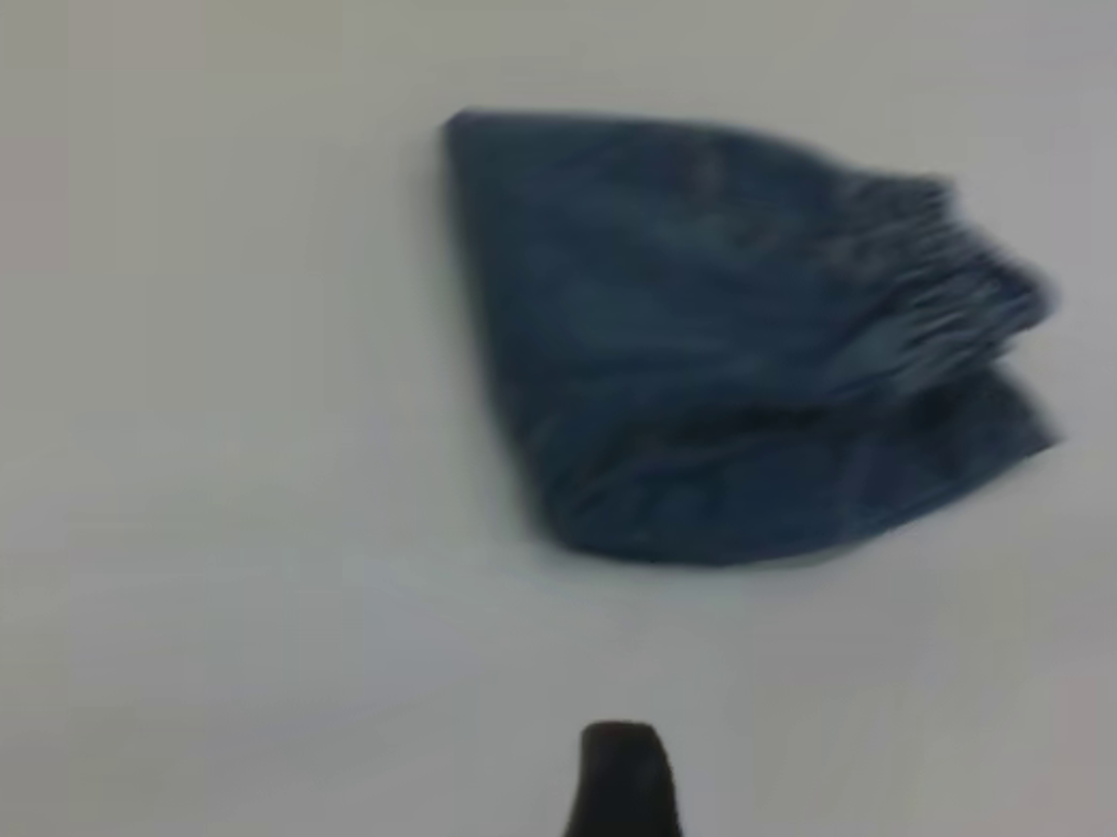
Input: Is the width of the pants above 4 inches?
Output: yep
